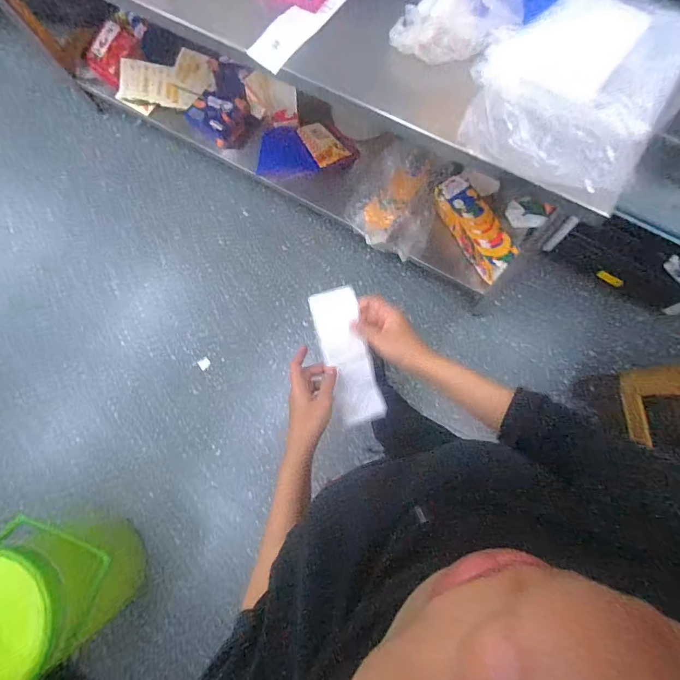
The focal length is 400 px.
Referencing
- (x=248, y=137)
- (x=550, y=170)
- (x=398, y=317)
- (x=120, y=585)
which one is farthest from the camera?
(x=248, y=137)

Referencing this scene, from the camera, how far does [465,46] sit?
72.9 centimetres

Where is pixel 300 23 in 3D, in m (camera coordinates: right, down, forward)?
(-0.080, -0.644, 0.810)

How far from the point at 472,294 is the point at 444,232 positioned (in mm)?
246

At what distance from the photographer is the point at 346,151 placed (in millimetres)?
1410

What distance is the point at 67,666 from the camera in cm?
116.1

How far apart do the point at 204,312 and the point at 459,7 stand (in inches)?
47.77

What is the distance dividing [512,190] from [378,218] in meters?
0.449

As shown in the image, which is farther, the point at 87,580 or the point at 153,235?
the point at 153,235

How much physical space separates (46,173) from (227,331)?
1.172 meters

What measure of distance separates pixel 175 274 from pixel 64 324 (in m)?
0.474

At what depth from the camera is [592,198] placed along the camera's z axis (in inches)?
26.62

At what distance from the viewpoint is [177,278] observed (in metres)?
1.608

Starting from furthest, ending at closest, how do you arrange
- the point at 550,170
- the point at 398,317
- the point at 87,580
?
the point at 87,580 > the point at 550,170 > the point at 398,317

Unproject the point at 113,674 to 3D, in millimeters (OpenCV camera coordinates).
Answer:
(-693, 1024, 1221)

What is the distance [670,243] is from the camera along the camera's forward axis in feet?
3.595

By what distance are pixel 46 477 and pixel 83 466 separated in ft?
0.469

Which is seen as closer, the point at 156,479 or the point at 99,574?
the point at 99,574

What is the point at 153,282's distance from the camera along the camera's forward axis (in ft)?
5.287

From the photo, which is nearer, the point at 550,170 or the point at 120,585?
the point at 550,170

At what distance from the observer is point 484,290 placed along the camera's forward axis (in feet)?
4.330

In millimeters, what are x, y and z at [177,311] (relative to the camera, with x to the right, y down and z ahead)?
(-638, -110, 1566)

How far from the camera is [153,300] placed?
159.3 centimetres
